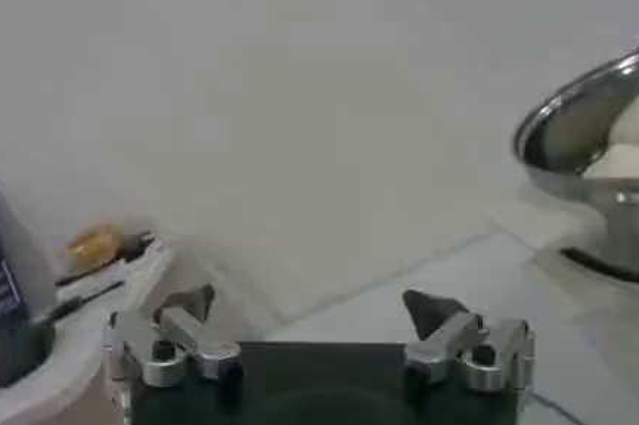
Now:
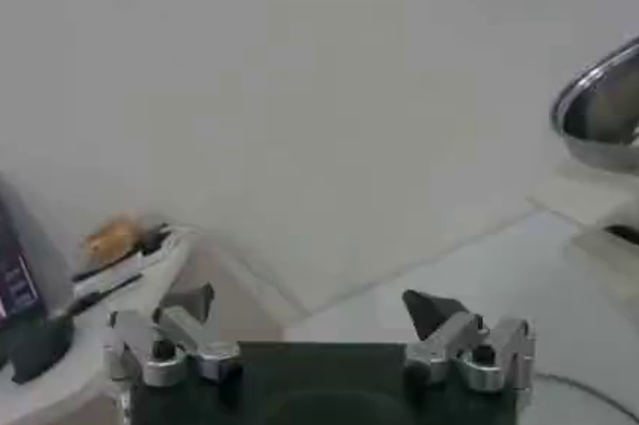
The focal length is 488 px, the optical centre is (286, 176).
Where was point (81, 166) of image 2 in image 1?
[67, 172]
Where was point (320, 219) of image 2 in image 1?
[301, 229]
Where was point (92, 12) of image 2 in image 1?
[81, 23]
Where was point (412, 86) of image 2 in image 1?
[391, 103]
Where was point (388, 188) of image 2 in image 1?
[367, 200]
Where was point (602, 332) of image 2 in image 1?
[562, 346]
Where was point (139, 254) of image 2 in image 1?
[122, 261]
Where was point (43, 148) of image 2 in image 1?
[29, 154]
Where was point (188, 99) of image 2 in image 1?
[173, 110]
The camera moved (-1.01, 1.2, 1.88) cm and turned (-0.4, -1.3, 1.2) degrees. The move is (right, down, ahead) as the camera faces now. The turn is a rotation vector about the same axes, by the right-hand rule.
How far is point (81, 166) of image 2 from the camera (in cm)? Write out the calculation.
In image 1: (67, 172)
Lens distortion: small
Without the rotation = (67, 172) rotated by (0.4, 1.3, -1.2) degrees = (80, 173)
Shift in y = 173 - 166 = 7 px, too small to triangulate
Depth by eye: about 74.2 cm
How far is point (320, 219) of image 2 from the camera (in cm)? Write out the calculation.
In image 1: (301, 229)
Lens distortion: small
Without the rotation = (301, 229) rotated by (0.4, 1.3, -1.2) degrees = (313, 225)
Shift in x = 313 - 320 = -7 px, too small to triangulate
Depth by eye: about 73.1 cm
